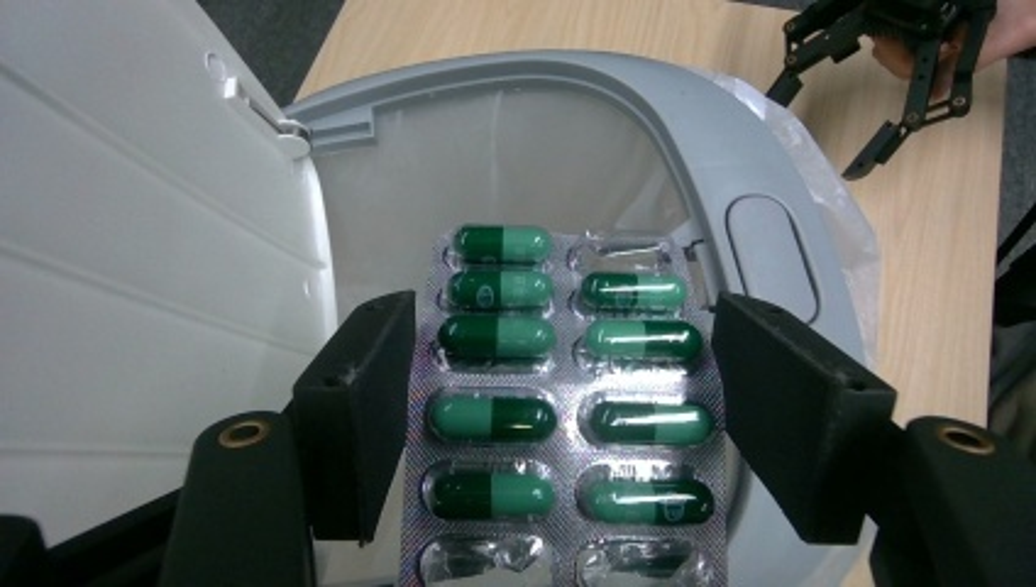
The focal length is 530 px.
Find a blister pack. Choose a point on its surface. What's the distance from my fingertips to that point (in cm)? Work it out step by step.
Where the fingertips would meet: pixel (563, 329), depth ≈ 11.4 cm
Blister pack: pixel (565, 485), depth ≈ 7.7 cm
Forward = object depth - fingertip depth = 7.7 - 11.4 = -3.7 cm
Right of the fingertips ≈ -0.3 cm
Down from the fingertips ≈ 2.1 cm
Straight-line distance = √(forward² + right² + down²) = √((-3.7)² + (-0.3)² + 2.1²) = 4.3 cm
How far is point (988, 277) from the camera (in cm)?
38.3
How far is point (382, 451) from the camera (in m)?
0.076
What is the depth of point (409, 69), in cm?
18.9
